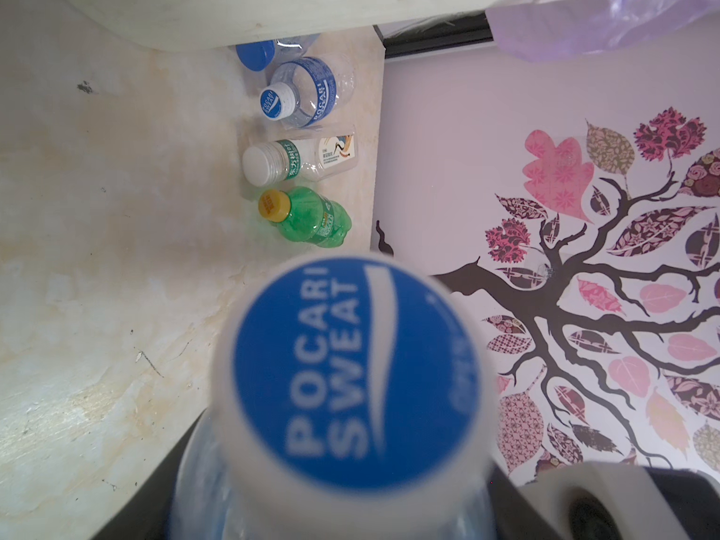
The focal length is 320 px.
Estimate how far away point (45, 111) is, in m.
0.18
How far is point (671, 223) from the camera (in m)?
0.54
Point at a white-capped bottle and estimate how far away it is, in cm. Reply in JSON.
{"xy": [318, 157], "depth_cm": 35.5}
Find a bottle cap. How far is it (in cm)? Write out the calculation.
Location: (255, 53)
Endpoints: (239, 59), (275, 54)
Span in the image = √((275 - 239)² + (59 - 54)²) = 36 px
True span ≈ 3.3 cm
Distance = focal length · true span / span in the image = 320 · 3.3 / 36 = 29.3 cm
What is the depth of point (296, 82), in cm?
32.2
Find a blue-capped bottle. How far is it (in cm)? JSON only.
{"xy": [311, 85], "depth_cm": 32.5}
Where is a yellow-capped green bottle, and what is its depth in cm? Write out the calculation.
Location: (308, 218)
Endpoints: (291, 240), (315, 192)
Span in the image = √((315 - 291)² + (240 - 192)²) = 54 px
True span ≈ 5.9 cm
Distance = focal length · true span / span in the image = 320 · 5.9 / 54 = 35.0 cm
